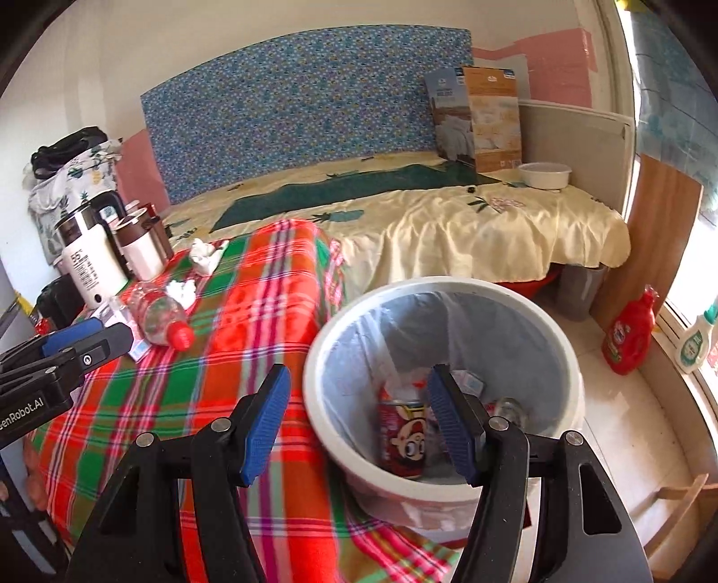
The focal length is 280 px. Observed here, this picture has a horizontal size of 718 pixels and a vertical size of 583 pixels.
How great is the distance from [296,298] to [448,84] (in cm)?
125.0

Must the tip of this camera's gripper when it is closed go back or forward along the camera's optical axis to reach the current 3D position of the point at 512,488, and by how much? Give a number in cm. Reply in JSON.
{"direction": "back", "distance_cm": 8.2}

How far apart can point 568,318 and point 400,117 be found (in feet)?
4.237

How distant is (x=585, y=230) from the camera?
22.29 inches

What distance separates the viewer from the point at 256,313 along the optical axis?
0.304 meters

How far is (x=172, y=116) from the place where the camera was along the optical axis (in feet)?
3.507

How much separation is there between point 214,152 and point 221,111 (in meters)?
0.247

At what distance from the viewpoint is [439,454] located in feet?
0.868

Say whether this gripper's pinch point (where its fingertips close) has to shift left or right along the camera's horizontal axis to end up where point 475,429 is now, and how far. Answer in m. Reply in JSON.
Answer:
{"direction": "right", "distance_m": 0.034}

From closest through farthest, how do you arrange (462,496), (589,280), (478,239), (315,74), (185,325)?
(462,496), (185,325), (478,239), (589,280), (315,74)

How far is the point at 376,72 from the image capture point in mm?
1091

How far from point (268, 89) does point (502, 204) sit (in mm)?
1300

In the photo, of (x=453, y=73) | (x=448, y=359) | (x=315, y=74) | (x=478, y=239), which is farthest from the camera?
(x=315, y=74)

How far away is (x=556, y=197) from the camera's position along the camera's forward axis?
0.686 meters

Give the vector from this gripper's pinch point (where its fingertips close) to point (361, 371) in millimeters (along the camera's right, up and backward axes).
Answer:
(5, -42, -174)

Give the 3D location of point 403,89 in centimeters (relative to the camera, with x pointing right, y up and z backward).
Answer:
(25.0, 114.5, -115.3)

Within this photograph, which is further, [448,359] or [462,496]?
[448,359]

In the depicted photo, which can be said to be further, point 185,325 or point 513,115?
point 513,115

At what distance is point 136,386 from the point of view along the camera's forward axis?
0.228 m

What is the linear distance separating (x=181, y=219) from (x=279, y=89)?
84.7cm

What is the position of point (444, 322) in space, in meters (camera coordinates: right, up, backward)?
(0.106, -0.025, -0.324)

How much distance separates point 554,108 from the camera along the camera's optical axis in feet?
2.332

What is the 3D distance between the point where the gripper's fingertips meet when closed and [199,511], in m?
0.096

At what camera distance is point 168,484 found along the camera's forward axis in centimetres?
5.3

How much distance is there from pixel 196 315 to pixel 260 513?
26.5 centimetres

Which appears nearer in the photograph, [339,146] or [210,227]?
[210,227]

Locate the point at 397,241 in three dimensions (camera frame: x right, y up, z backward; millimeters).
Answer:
(93, 138, -620)
